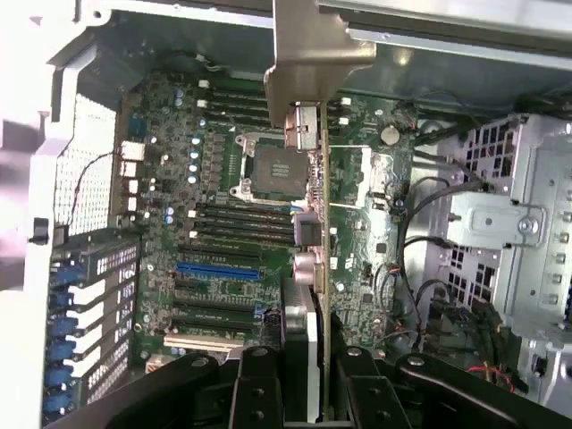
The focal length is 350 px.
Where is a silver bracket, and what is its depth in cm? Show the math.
Location: (485, 221)
Edges: (450, 216), (544, 227)
Size in the image = √((544 - 450)² + (227 - 216)²) = 95 px
Physical size ≈ 8.6 cm
Depth = focal length × physical size / size in the image = 350 × 8.6 / 95 = 31.7 cm
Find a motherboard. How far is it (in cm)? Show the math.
Location: (225, 194)
Edges: (132, 217), (403, 205)
Size in the image = √((403 - 132)² + (217 - 205)²) = 271 px
Physical size ≈ 29.5 cm
Depth = focal length × physical size / size in the image = 350 × 29.5 / 271 = 38.1 cm
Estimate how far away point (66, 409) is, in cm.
28.0
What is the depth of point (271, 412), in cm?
7.5
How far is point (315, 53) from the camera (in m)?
0.087
